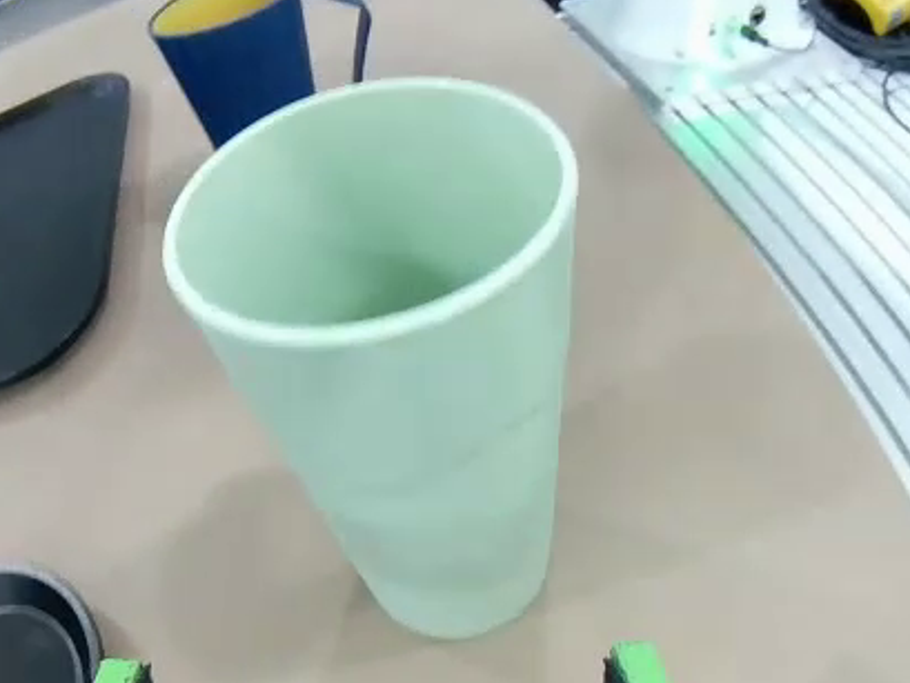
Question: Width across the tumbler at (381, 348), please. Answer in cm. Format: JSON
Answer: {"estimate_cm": 7.5}

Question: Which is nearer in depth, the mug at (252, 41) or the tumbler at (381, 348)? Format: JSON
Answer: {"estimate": "tumbler"}

